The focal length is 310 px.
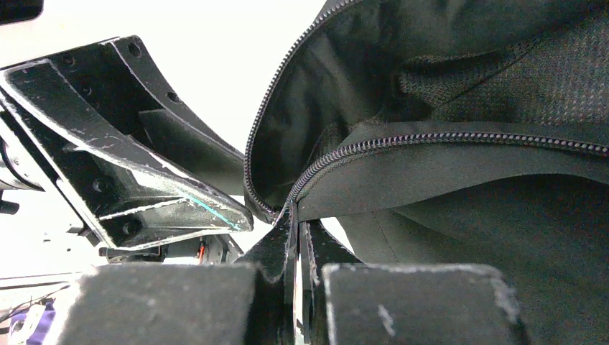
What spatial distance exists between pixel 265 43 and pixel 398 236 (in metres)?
0.326

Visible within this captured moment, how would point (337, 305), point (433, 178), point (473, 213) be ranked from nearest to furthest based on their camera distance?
point (337, 305), point (433, 178), point (473, 213)

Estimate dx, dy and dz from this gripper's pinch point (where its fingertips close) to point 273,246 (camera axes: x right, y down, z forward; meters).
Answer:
(-0.007, 0.005, -0.058)

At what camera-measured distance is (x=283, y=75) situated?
0.153 m

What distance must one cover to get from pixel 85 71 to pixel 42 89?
2.9 centimetres

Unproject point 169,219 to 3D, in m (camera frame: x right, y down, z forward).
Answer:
(-0.074, 0.025, 0.171)

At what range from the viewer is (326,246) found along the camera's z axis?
9.1 cm

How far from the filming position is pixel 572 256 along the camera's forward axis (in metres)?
0.142

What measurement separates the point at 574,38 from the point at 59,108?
0.765 feet

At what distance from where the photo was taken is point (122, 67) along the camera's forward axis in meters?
0.168

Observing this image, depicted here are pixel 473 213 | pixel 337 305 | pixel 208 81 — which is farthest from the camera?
pixel 208 81

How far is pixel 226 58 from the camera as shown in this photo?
0.539 metres

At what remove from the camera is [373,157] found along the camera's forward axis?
0.486 ft

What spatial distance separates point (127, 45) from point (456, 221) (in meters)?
0.207

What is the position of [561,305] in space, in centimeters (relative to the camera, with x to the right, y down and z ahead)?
(12.7, 6.4, 15.1)

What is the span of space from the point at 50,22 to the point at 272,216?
26.42 inches

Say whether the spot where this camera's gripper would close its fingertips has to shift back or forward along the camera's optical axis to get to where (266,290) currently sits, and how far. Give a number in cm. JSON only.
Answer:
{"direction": "back", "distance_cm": 10.7}

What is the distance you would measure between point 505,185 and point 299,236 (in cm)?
11.7

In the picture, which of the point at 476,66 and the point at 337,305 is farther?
the point at 476,66

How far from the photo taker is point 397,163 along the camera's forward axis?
5.70 inches

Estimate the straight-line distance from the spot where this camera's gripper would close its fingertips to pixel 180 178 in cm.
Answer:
6.0

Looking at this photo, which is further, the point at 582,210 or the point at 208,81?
the point at 208,81

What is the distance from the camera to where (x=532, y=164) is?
13.4cm

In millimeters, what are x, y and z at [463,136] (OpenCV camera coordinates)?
(75, -17, 144)

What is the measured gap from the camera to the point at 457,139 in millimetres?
145

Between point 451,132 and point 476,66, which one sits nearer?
point 451,132

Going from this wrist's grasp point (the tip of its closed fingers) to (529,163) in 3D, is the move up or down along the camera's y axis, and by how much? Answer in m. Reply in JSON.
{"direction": "up", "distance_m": 0.021}
